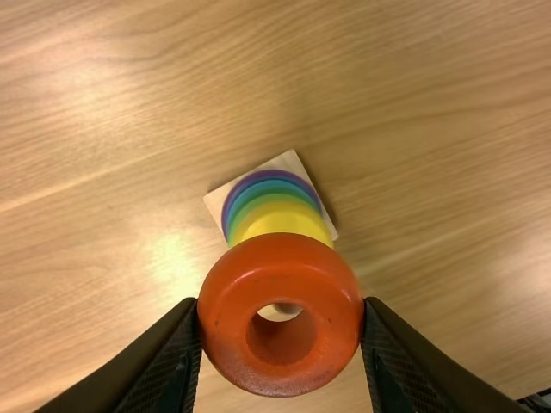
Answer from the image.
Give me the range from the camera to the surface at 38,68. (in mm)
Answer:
Close to 266 mm.
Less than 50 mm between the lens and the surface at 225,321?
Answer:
no
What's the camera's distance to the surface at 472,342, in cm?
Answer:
32.3 cm from the camera.
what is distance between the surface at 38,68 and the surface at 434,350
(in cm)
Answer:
Looks like 32.9 cm.
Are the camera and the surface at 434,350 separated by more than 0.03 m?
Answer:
yes
